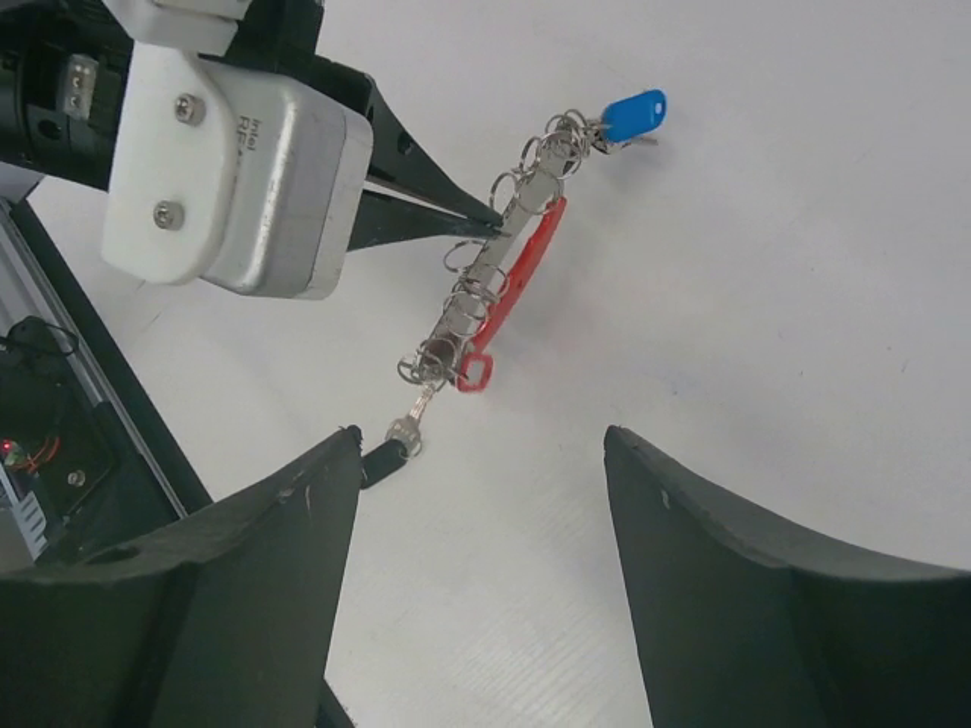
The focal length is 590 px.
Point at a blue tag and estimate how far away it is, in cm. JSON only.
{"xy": [631, 117], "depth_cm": 32.3}
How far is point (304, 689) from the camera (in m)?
0.103
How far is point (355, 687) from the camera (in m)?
0.390
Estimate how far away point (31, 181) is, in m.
0.635
